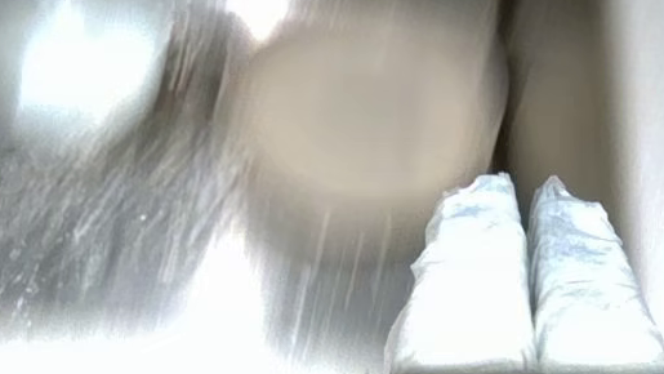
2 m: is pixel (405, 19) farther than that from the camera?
No.
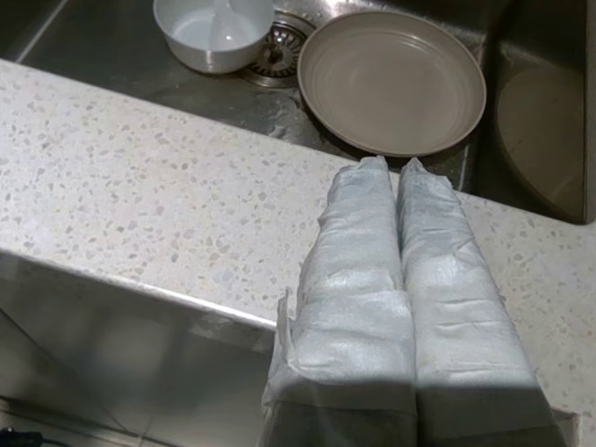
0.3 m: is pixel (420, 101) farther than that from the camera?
Yes.
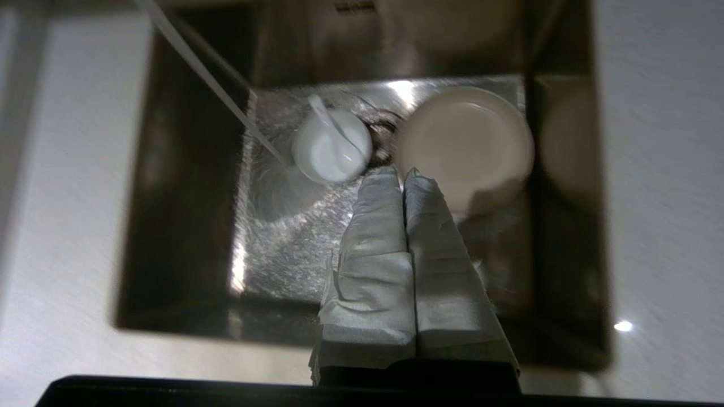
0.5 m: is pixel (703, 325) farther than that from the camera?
No.
